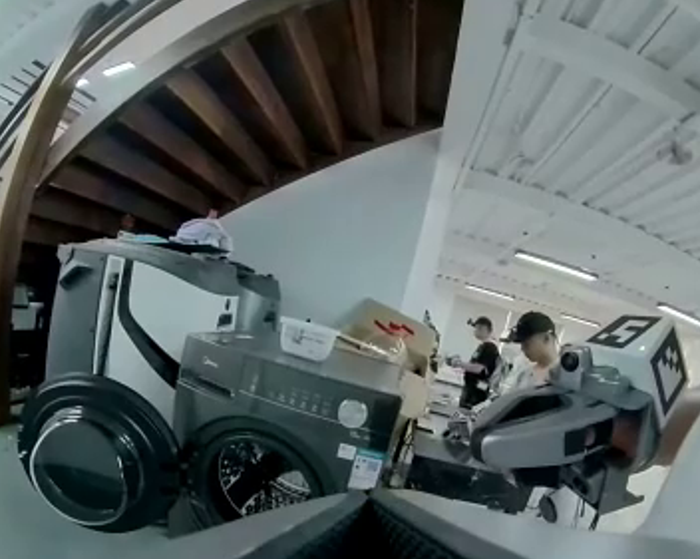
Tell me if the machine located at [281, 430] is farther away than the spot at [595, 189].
no
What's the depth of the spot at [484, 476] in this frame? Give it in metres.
about 0.914 m
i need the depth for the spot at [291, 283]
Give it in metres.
about 2.253 m
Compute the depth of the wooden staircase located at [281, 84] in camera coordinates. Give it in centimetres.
about 155.5 cm
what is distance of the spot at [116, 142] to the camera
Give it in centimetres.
about 137.6 cm
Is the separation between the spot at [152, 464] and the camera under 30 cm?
no
